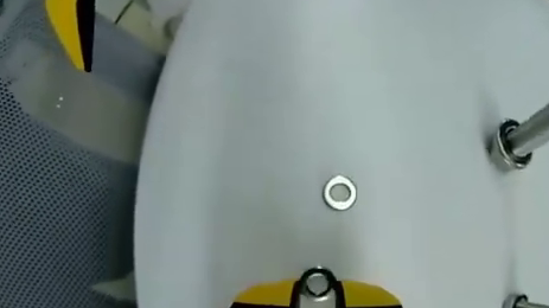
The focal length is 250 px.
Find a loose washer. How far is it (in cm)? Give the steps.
Position in the image: (339, 193)
Edges: (339, 175), (339, 210)
Apparent span = 210 - 175 = 35 px
Real span ~ 2.0 cm
Distance = focal length * real span / apparent span = 250 * 2.0 / 35 = 14.3 cm
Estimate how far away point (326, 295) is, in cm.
12.4
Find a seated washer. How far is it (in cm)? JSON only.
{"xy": [503, 146], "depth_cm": 12.9}
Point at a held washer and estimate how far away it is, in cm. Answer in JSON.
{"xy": [319, 283], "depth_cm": 12.7}
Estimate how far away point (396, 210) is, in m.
0.137
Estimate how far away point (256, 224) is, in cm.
13.8
